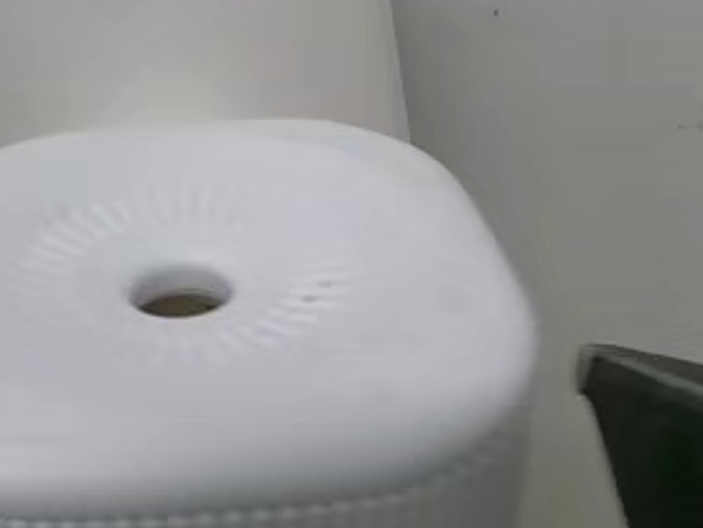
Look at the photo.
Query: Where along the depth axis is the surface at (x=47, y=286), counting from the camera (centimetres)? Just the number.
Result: 8.1
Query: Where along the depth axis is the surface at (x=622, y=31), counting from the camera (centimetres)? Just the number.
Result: 15.2
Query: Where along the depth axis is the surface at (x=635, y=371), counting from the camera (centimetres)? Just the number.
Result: 9.7
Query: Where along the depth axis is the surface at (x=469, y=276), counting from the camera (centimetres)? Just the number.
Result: 8.4
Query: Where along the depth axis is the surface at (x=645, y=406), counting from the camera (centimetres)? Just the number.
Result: 9.4
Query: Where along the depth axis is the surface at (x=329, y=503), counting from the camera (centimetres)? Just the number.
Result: 6.8
